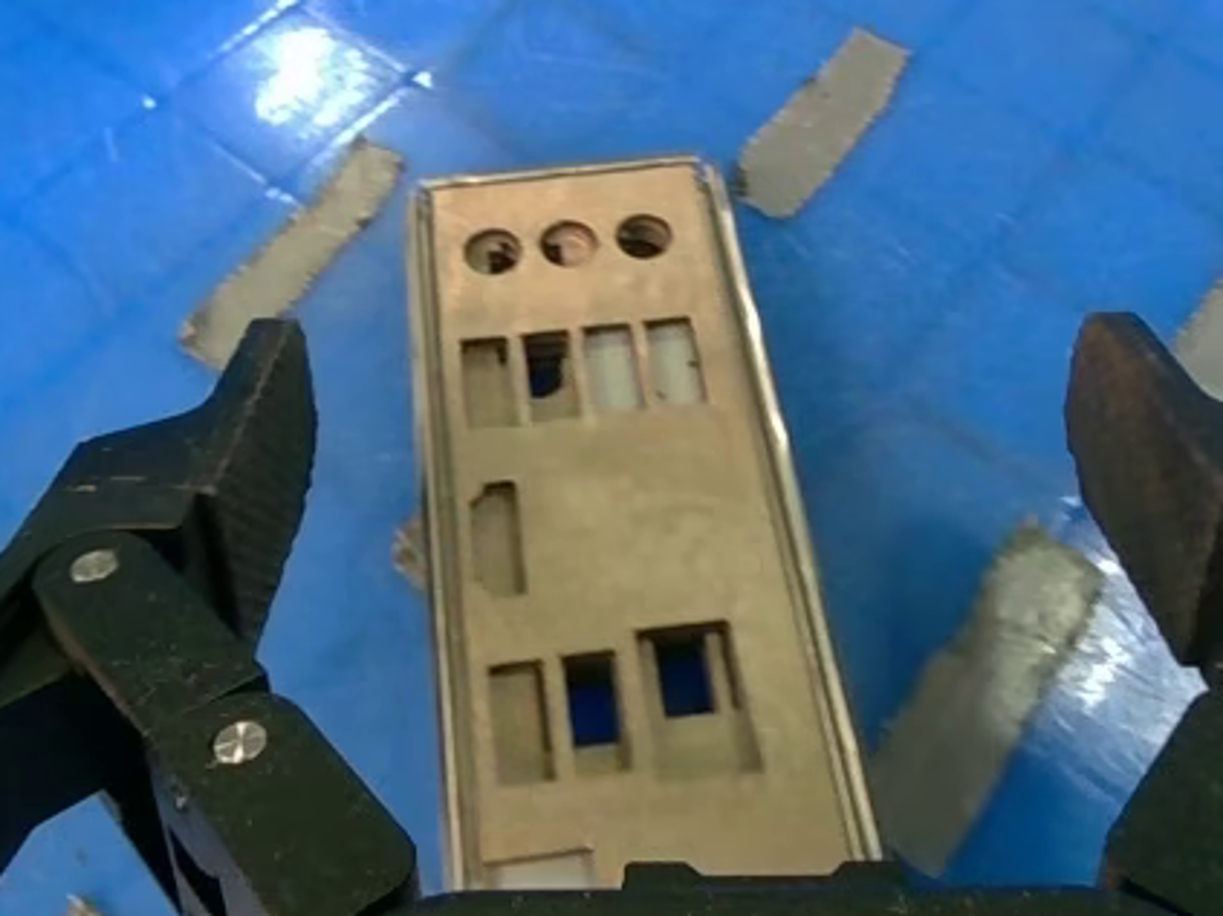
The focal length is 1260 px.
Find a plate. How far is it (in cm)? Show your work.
Pixel: (620, 530)
Endpoints: (432, 547), (803, 506)
Apparent size = √((803 - 432)² + (547 - 506)²) = 373 px
Actual size ≈ 4.5 cm
Distance from the camera = focal length · actual size / apparent size = 1260 · 4.5 / 373 = 15.2 cm
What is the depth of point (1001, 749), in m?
0.153
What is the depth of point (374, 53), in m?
0.222
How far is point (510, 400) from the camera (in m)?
0.164
